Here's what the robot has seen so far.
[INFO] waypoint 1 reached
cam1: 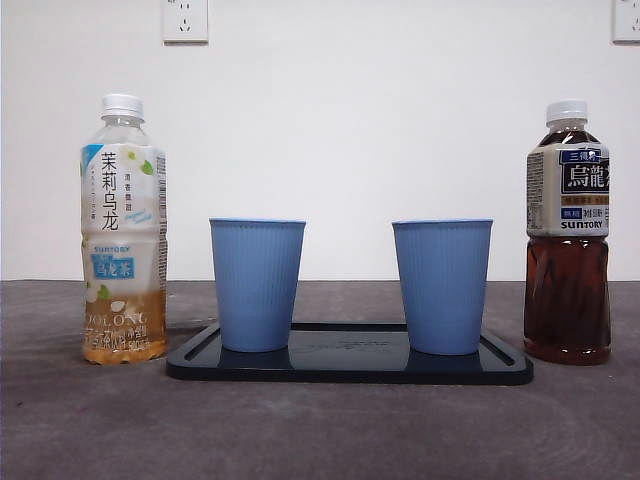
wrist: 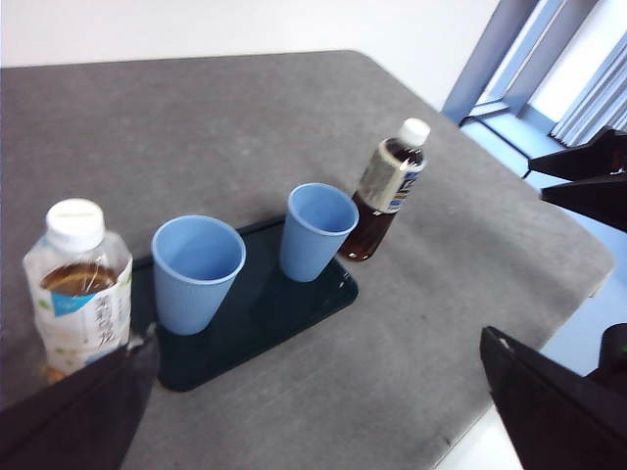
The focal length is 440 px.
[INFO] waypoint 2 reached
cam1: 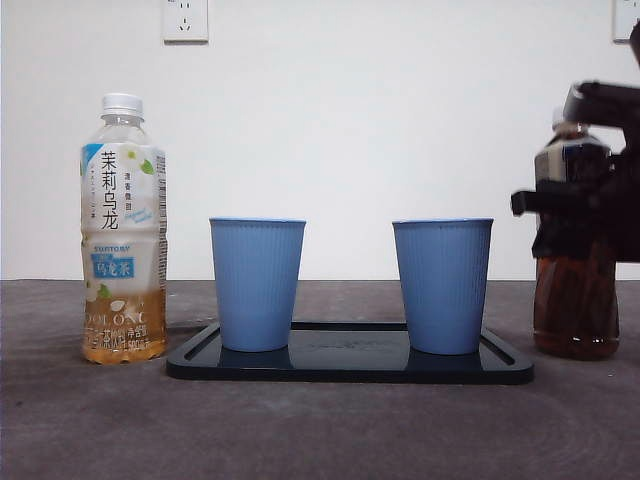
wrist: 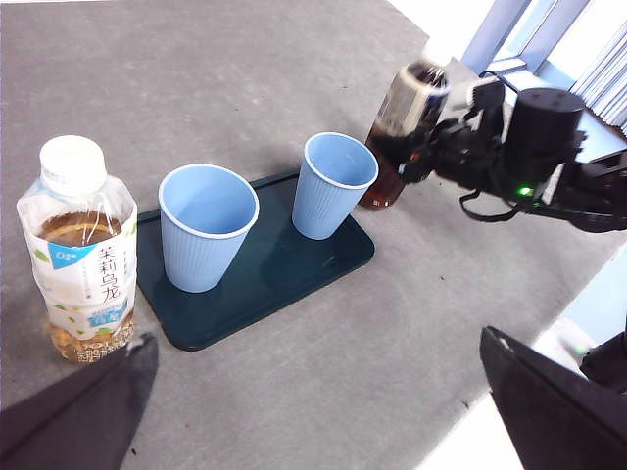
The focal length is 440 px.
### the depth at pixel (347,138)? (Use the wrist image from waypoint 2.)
Along the camera's viewing axis, pixel (347,138) is 51.8 cm out.

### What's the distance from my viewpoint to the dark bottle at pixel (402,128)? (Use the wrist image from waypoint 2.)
The range from the camera to the dark bottle at pixel (402,128) is 50.8 cm.

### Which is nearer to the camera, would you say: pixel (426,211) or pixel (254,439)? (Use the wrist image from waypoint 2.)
Looking at pixel (426,211) and pixel (254,439), the camera sits closer to pixel (254,439).

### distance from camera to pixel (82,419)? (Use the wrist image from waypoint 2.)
In camera coordinates, pixel (82,419) has a depth of 9.0 cm.

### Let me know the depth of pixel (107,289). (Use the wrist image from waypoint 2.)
The distance between the lens and pixel (107,289) is 30.5 cm.

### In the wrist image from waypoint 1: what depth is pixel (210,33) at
Looking through the camera, pixel (210,33) is about 87.5 cm away.

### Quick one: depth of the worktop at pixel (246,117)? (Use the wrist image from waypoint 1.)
The scene depth at the worktop at pixel (246,117) is 80.7 cm.

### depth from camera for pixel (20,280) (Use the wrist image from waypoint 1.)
Pixel (20,280) sits 46.0 cm from the camera.

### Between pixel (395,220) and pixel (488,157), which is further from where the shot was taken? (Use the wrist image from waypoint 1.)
For pixel (488,157) versus pixel (395,220), the deeper object is pixel (488,157).

